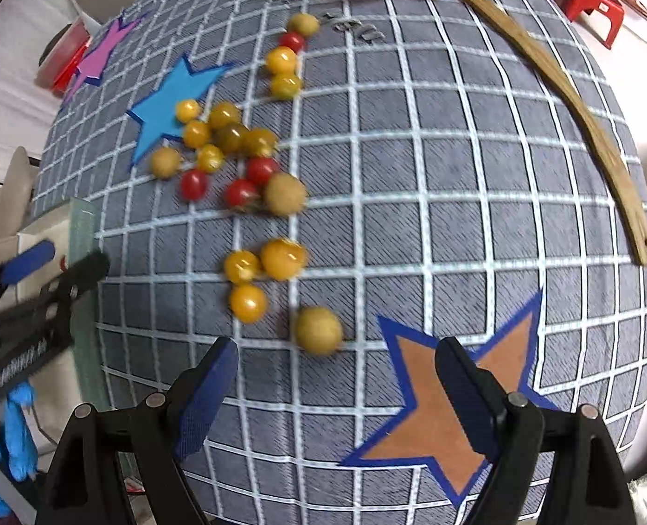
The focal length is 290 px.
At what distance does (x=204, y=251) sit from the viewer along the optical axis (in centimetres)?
18.3

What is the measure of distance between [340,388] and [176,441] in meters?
0.117

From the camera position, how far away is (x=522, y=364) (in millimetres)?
137

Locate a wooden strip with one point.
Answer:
(569, 97)

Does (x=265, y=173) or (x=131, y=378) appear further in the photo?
(x=131, y=378)

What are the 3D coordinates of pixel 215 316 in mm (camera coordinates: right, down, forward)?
(-72, 35, 178)

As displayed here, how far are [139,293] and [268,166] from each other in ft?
0.472

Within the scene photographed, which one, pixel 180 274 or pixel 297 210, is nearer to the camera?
pixel 297 210

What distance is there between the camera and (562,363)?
129 mm

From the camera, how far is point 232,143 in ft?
0.557

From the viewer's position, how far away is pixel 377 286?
0.159 meters

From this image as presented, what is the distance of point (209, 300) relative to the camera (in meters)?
0.180

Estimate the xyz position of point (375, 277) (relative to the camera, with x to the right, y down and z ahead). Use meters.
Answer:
(0.029, 0.009, 0.160)

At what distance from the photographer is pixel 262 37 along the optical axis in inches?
7.53

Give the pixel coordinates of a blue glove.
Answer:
[22,443]

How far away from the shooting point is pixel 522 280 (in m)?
0.142

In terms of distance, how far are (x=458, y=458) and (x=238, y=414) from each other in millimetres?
152

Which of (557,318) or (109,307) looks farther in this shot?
(109,307)

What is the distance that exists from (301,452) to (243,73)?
288 millimetres
